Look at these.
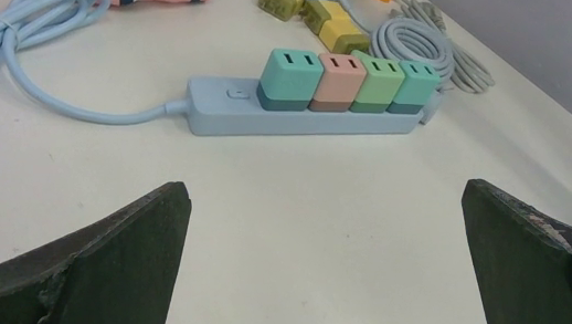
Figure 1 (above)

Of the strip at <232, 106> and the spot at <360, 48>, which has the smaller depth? strip at <232, 106>
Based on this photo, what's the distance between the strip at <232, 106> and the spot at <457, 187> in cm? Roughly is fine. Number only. 23
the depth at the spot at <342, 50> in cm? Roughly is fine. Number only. 52
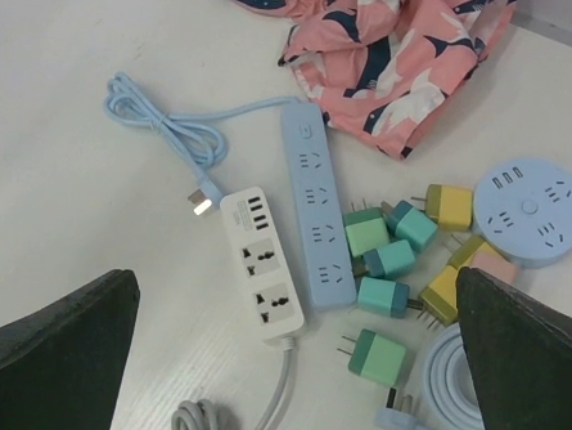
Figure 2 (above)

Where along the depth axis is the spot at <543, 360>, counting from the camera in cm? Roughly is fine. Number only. 9
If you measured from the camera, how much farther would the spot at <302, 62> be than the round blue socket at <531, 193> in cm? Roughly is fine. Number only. 10
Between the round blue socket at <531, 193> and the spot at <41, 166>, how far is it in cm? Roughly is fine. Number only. 55
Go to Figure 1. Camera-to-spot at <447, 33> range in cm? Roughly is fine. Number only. 69
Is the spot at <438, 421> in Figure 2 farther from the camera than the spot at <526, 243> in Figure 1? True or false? True.
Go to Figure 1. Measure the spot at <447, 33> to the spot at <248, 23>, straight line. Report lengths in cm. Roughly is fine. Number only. 33
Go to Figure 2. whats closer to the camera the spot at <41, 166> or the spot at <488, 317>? spot at <488, 317>
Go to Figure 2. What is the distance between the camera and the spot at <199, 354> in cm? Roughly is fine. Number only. 56
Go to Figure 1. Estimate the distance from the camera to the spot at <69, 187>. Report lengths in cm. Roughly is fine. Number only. 32
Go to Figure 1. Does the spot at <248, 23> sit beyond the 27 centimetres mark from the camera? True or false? True.
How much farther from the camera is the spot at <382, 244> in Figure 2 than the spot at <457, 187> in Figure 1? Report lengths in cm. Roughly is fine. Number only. 10
